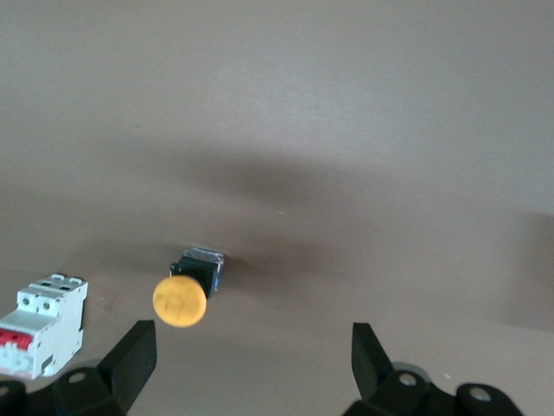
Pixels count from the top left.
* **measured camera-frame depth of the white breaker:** 26.6 cm
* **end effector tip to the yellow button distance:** 9.6 cm
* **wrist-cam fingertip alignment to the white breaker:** left by 17.9 cm, down by 5.2 cm
